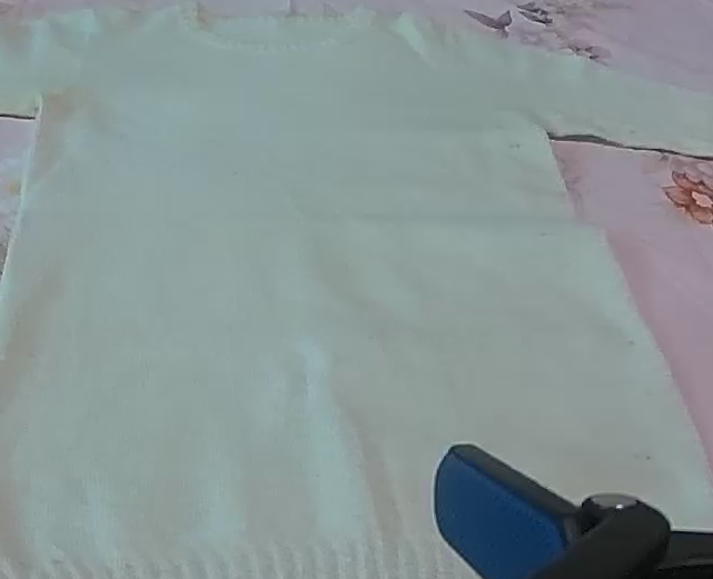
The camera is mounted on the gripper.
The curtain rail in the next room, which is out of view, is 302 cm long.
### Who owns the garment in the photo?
Can't tell from the photo.

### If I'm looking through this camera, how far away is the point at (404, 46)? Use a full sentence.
The image puts the point at (404, 46) at a depth of 666 mm.

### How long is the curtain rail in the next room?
302 cm

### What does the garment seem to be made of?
Knitted yarn

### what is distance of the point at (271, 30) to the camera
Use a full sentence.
From where the picture was taken, the point at (271, 30) is about 659 mm away.

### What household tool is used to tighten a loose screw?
A screwdriver

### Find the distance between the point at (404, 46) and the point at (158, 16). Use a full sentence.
The straight-line distance between the point at (404, 46) and the point at (158, 16) is 209 mm.

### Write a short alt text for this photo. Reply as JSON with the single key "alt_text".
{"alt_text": "A pale long-sleeved top laid flat on a pink flowered cloth, with part of a blue and black gripper at the lower right."}

